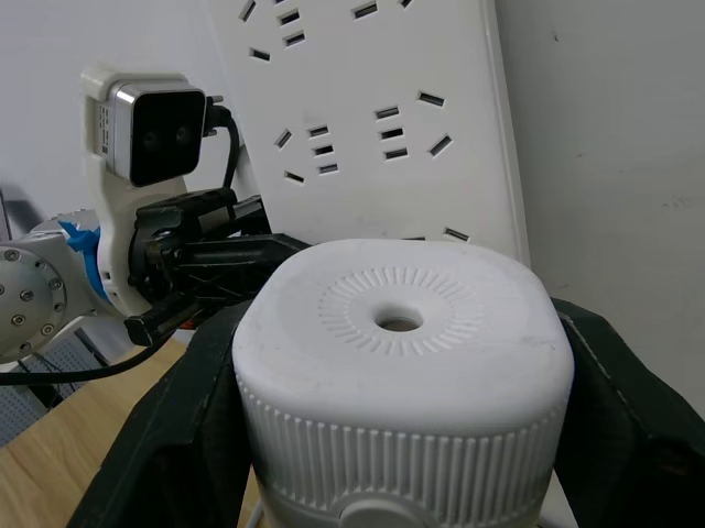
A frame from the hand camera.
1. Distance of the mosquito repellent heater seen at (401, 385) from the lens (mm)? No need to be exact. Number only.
60
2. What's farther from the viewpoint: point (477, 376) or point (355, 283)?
point (355, 283)
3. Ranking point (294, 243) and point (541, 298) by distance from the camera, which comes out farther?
point (294, 243)
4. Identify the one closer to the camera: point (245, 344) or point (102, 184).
point (245, 344)
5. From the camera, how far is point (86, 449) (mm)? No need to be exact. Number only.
474
